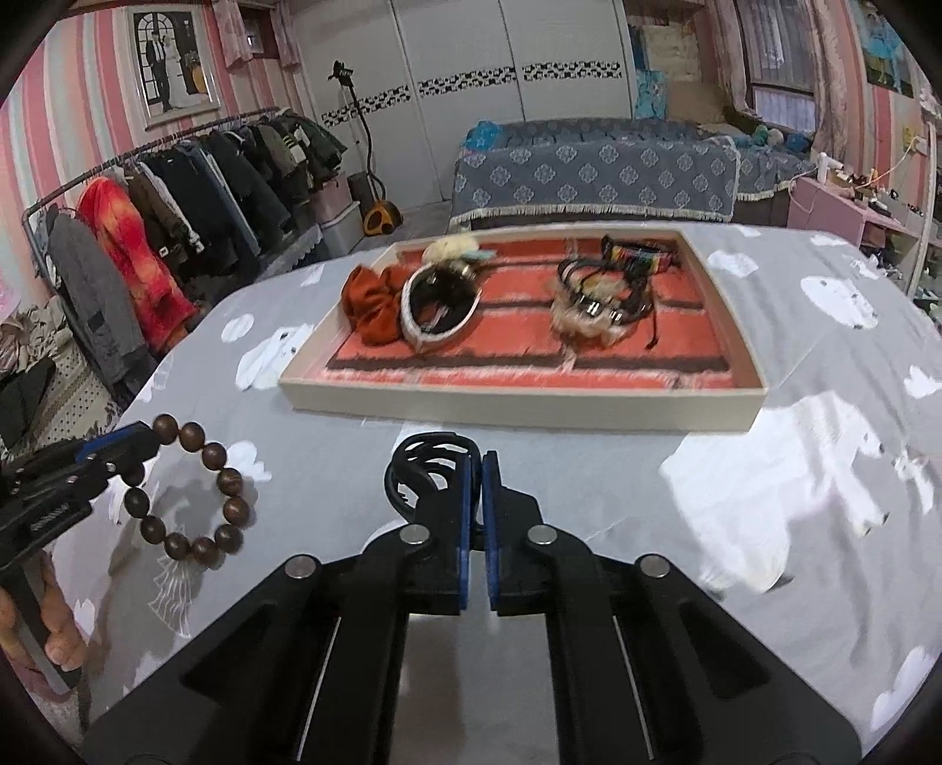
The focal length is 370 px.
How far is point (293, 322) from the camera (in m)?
0.386
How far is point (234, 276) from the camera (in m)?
1.546
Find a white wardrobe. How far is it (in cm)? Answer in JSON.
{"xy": [436, 67], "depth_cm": 236.9}
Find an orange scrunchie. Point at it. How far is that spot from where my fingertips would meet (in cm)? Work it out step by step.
Where the fingertips would meet: at (473, 474), depth ≈ 12.9 cm
Orange scrunchie: at (368, 296), depth ≈ 30.3 cm
Ahead = object depth - fingertip depth = 30.3 - 12.9 = 17.4 cm
Right of the fingertips ≈ -9.0 cm
Down from the fingertips ≈ -10.4 cm
Total distance = √(ahead² + right² + down²) = √(17.4² + (-9.0)² + (-10.4)²) = 22.2 cm
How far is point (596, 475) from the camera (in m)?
0.181
